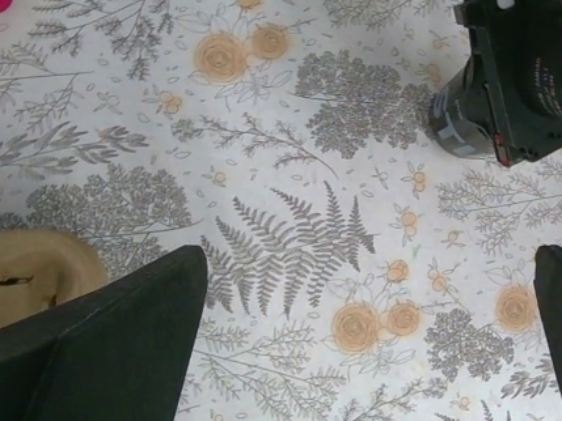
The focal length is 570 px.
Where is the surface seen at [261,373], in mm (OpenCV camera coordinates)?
(-12, 123, 444)

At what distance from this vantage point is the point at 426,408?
461mm

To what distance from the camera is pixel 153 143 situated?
439mm

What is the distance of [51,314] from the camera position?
0.105 meters

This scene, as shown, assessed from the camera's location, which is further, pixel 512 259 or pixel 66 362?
pixel 512 259

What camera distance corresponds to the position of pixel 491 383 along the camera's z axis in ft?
1.542

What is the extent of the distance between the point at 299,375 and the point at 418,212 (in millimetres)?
162

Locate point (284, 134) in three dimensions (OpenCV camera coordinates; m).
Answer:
(0.005, -0.061, 0.453)

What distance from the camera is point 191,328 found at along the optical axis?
146 millimetres

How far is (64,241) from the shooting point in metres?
0.355

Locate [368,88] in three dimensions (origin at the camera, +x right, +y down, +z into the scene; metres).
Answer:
(0.074, -0.103, 0.464)

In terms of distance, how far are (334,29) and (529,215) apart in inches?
9.40

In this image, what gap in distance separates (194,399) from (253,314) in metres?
0.073

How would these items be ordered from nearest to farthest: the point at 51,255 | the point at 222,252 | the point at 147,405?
the point at 147,405
the point at 51,255
the point at 222,252

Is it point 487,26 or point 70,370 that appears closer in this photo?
point 70,370

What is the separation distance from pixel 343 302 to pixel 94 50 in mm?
268

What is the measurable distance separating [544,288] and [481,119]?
0.241m

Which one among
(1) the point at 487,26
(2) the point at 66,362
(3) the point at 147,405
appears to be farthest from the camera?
(1) the point at 487,26

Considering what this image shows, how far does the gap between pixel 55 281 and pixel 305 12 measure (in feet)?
0.891

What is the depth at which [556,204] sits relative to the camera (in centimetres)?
48.5

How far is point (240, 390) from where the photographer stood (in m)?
0.441

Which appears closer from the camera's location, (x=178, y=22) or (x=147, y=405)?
(x=147, y=405)

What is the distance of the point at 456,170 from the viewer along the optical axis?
47.3 centimetres
